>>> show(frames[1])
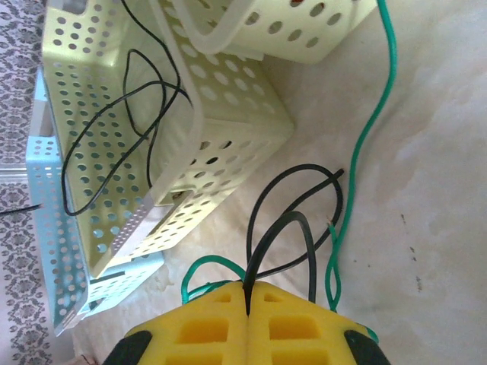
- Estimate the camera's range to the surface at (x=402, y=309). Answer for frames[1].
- Its depth is about 152 millimeters.
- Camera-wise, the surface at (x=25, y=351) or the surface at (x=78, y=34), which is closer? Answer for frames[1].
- The surface at (x=78, y=34), by the look of it.
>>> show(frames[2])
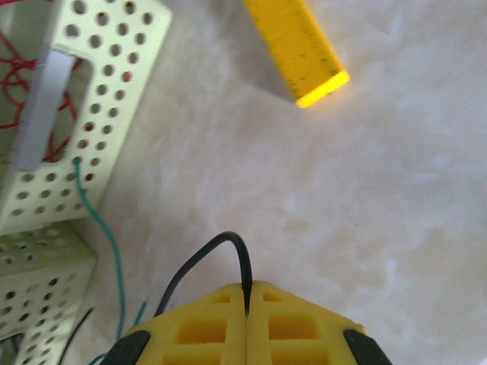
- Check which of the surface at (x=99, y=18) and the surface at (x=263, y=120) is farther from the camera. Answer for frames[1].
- My answer is the surface at (x=99, y=18).
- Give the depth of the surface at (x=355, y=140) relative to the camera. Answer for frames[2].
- Somewhere near 163 millimeters.
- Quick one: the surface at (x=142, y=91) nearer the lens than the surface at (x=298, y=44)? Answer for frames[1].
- no
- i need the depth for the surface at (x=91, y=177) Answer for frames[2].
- It's roughly 251 millimeters from the lens.
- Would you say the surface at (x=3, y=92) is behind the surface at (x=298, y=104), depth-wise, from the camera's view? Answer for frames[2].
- yes
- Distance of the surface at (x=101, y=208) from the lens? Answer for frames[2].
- 275 millimeters.
